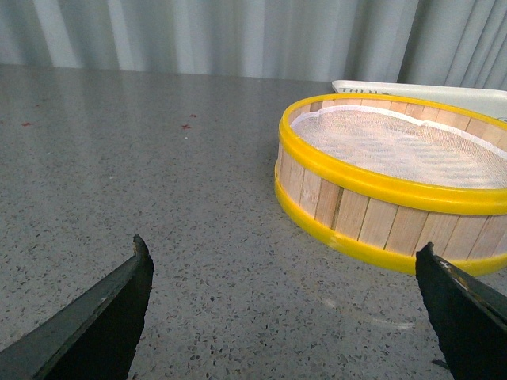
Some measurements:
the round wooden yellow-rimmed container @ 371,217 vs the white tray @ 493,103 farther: The white tray
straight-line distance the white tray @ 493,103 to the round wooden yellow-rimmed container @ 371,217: 25.1 inches
